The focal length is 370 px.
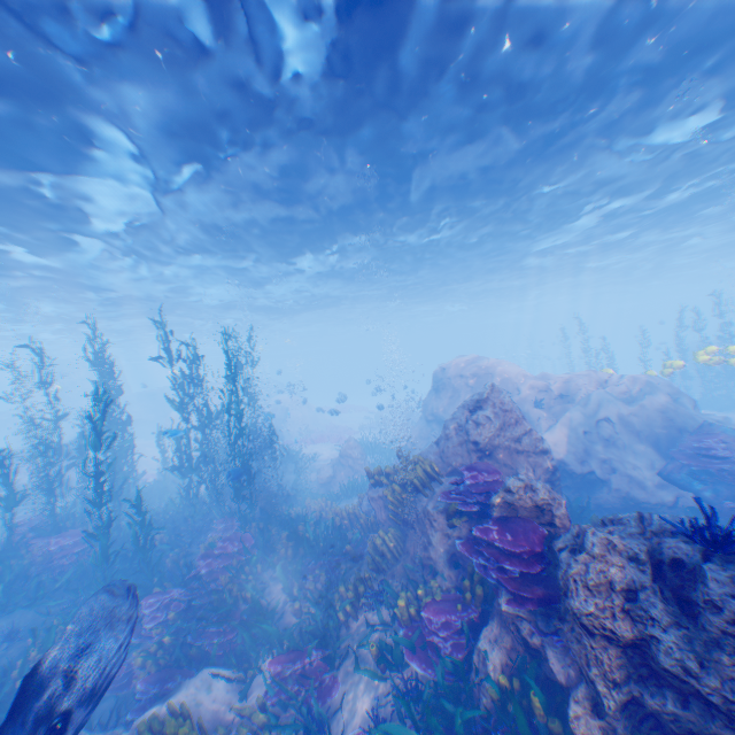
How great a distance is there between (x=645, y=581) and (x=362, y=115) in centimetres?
1181

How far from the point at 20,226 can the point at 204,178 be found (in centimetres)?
822

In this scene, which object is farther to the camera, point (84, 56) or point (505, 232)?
point (505, 232)

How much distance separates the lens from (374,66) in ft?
28.7

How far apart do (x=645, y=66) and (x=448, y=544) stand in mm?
13184

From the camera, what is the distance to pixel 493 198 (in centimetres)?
1683

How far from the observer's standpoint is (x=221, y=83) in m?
8.70

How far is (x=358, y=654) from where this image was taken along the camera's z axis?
704cm

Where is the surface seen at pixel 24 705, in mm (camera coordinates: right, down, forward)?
(-4099, 4044, 4395)

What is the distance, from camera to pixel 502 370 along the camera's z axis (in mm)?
18031

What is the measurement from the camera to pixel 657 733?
400 cm

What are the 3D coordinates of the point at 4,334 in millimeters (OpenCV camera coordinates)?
(-32917, -2964, 33281)

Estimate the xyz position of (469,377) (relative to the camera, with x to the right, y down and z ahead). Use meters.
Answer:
(5.19, 0.50, 18.75)

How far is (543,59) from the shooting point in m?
9.13

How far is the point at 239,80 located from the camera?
28.5 ft

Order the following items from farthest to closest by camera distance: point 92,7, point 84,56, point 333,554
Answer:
point 333,554 > point 84,56 > point 92,7

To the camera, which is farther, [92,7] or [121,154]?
[121,154]

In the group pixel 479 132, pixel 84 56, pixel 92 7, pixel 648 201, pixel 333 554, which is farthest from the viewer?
pixel 648 201

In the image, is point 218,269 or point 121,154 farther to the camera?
point 218,269

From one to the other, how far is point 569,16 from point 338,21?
5.08 metres

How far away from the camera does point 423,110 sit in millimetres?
10477

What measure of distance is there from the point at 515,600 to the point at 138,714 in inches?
298

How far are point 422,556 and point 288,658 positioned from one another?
124 inches
